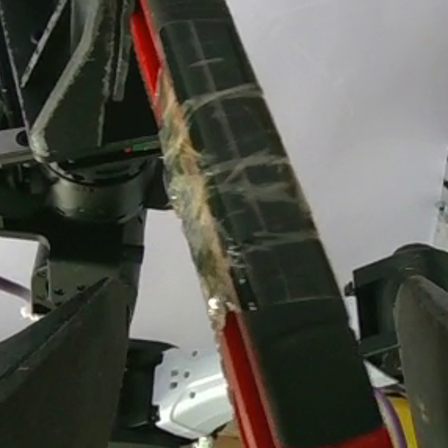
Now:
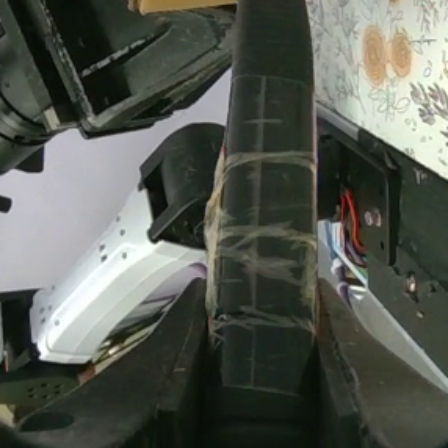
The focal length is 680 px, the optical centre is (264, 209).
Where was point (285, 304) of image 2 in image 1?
moved
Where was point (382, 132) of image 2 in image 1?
out of view
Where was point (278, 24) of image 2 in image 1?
moved
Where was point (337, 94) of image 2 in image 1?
out of view
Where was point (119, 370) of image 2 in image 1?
on the gripper
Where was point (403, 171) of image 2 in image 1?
out of view
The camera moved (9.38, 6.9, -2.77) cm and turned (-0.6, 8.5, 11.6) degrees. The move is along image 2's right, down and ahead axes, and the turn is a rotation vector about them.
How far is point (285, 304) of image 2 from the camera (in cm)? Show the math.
Match in image 1: it moved, so can't triangulate
Estimated depth ≈ 10.9 cm
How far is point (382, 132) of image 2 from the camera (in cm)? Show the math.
Match in image 1: out of view, so can't triangulate
Estimated depth ≈ 45.6 cm
